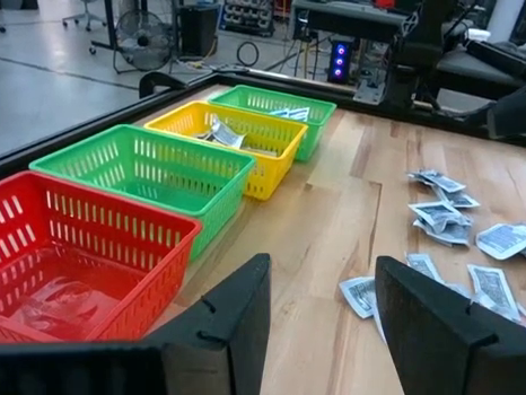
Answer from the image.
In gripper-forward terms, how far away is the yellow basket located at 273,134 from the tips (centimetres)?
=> 37.0 cm.
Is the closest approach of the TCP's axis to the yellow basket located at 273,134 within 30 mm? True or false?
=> False.
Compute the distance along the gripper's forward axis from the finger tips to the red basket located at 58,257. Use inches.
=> 6.1 in.
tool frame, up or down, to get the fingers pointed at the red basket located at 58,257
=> Down.
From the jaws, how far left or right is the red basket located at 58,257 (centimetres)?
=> 19.4 cm left.
